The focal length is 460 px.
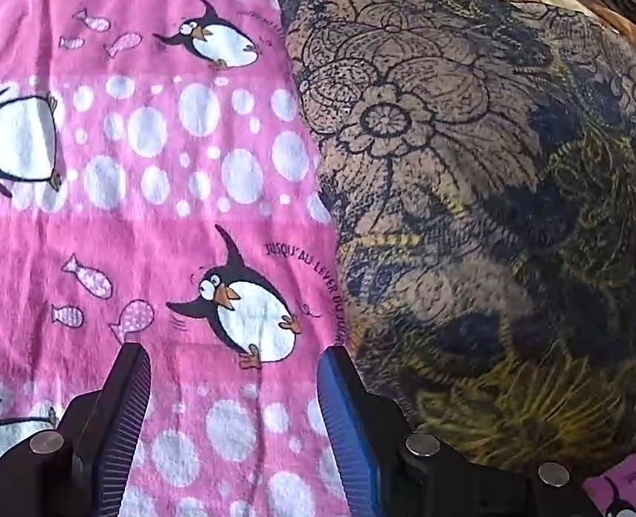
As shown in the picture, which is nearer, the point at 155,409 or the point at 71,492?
the point at 71,492

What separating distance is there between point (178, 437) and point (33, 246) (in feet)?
0.323

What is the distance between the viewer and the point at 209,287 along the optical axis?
182 millimetres

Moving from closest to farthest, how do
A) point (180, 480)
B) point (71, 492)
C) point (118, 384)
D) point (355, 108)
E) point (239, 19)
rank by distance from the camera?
point (71, 492)
point (118, 384)
point (180, 480)
point (355, 108)
point (239, 19)

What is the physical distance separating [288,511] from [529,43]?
9.14 inches

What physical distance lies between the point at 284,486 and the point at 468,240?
0.358ft

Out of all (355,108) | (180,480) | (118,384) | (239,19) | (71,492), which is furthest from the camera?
(239,19)

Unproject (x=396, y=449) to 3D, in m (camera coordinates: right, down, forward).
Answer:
(0.016, 0.036, 0.083)

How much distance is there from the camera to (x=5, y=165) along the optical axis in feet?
0.526

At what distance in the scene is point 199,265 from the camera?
0.601 ft

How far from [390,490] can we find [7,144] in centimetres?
19.2

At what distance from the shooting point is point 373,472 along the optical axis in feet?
0.250

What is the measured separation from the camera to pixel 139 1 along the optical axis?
8.02 inches

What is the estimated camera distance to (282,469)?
6.23 inches

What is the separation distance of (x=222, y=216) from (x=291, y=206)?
0.030m

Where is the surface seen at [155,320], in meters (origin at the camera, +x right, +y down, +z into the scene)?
(-0.064, 0.025, 0.173)

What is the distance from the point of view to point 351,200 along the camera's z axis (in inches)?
6.64

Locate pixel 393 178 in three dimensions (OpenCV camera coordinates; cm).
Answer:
(2.7, -2.8, 16.0)

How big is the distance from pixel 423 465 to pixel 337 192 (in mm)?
116

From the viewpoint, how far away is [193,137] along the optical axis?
0.185m

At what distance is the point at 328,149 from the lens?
0.174 meters

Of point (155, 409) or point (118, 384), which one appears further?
point (155, 409)

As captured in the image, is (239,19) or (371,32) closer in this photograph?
(371,32)
